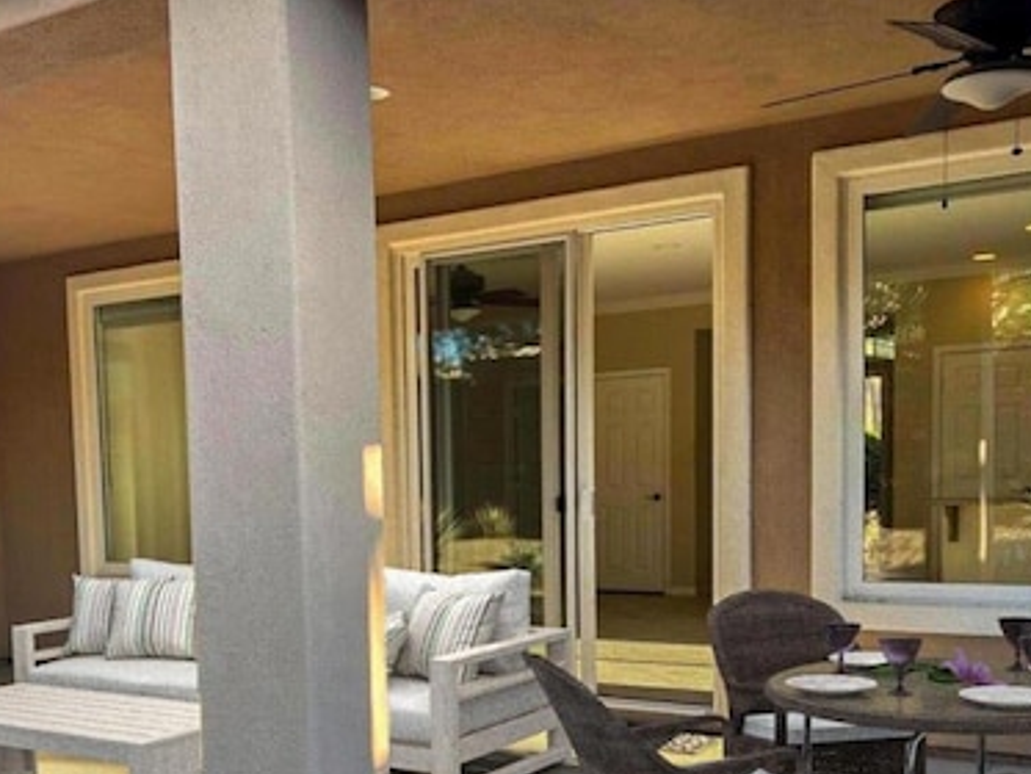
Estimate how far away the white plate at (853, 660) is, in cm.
381.6
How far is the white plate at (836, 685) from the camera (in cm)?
346.5
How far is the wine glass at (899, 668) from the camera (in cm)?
347.3
